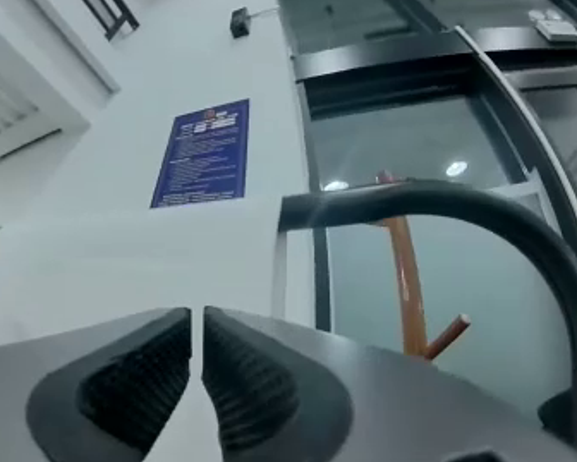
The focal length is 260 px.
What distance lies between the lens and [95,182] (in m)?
0.799

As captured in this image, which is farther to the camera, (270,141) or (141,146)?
(141,146)

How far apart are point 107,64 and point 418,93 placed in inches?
64.95

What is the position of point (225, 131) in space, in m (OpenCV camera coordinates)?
(-0.184, -0.309, 0.755)

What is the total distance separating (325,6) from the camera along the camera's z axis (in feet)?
6.167

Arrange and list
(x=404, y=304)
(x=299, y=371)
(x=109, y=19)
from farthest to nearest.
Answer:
(x=109, y=19) > (x=404, y=304) > (x=299, y=371)

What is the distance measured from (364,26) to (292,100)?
1.552 m

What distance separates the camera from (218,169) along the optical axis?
69.7 cm

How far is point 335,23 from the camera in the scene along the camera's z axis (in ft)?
5.733

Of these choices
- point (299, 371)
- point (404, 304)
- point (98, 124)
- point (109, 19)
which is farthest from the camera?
point (109, 19)

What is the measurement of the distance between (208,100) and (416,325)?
0.897 meters

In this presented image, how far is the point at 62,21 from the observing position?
66.0cm

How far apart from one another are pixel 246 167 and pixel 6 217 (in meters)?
1.408

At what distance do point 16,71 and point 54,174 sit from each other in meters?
0.563

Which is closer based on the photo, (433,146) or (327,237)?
(327,237)

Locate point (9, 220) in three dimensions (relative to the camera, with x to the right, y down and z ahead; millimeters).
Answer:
(-1410, 19, 847)

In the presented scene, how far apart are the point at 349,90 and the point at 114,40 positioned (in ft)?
6.334

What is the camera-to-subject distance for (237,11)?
99.3 centimetres

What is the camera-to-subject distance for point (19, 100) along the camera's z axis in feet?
3.177

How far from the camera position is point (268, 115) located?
2.475ft

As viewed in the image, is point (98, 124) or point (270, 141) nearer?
point (270, 141)

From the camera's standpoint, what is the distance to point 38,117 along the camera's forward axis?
1071mm

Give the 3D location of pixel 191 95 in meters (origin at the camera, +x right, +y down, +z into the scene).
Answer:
(-0.360, -0.538, 0.885)
